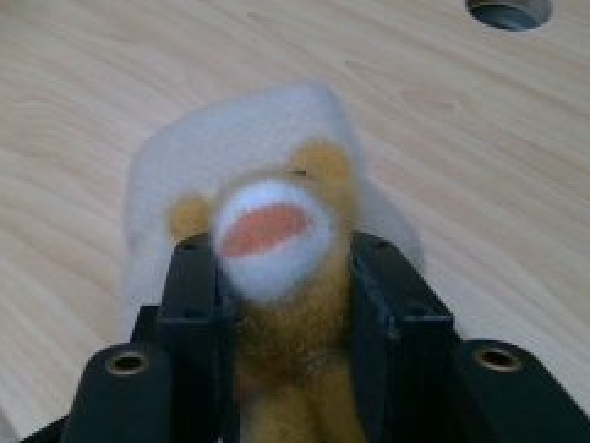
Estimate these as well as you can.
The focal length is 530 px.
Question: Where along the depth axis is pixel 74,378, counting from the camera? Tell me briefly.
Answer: Maybe 21.1 cm.

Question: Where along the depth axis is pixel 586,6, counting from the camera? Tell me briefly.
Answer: Maybe 34.4 cm.

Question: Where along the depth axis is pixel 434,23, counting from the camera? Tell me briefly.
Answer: Maybe 33.6 cm.

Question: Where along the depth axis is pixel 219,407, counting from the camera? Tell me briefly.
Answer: Maybe 7.7 cm.

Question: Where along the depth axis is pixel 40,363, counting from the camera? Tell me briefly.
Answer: Maybe 21.4 cm.

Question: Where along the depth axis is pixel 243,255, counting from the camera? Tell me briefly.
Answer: Maybe 9.0 cm.

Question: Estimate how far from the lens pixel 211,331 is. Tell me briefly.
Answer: 7.2 cm from the camera.

